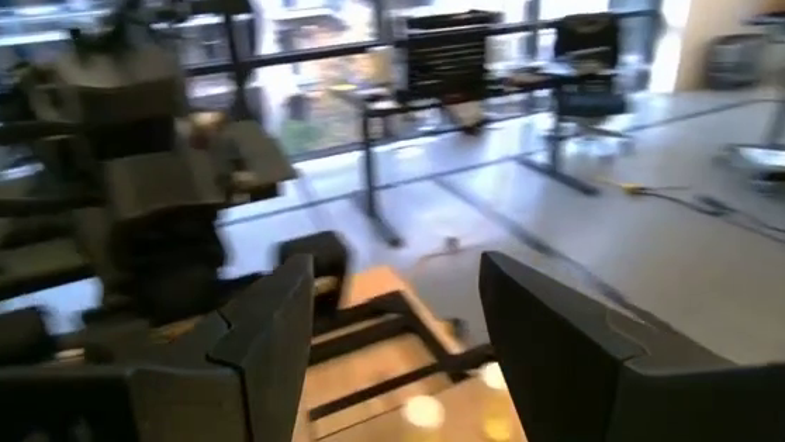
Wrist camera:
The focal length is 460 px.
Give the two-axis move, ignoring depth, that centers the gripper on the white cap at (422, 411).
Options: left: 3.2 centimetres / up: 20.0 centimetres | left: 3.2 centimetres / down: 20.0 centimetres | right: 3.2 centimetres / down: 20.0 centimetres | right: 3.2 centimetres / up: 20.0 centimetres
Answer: right: 3.2 centimetres / down: 20.0 centimetres
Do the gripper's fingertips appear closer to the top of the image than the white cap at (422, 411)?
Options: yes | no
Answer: yes
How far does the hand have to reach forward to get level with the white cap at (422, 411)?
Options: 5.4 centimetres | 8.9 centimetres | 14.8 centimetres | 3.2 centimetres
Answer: 14.8 centimetres
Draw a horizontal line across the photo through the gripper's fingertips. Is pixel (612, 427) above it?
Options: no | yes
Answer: no
